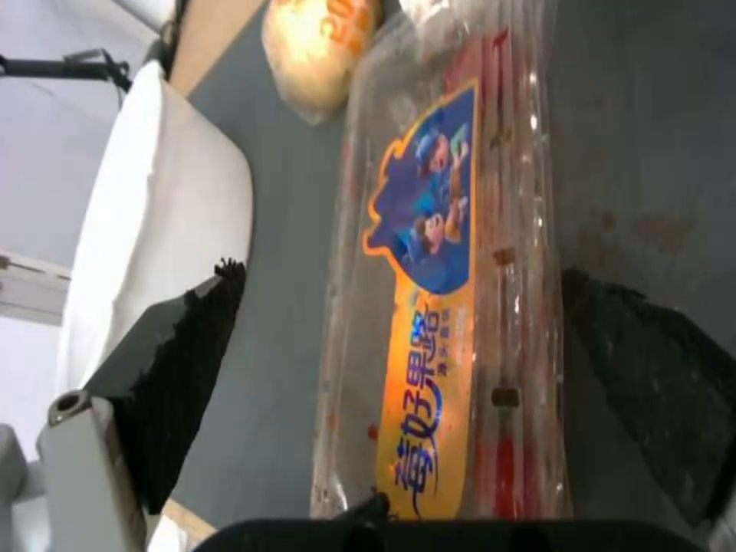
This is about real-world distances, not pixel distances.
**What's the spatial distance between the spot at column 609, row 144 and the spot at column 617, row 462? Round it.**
roughly 9 centimeters

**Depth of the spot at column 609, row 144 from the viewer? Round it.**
roughly 15 centimeters

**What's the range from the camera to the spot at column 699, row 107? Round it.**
roughly 13 centimeters

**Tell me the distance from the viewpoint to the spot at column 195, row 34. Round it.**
roughly 60 centimeters

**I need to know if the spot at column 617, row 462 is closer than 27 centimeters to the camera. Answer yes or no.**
yes

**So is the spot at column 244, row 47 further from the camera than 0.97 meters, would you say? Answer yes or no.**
no

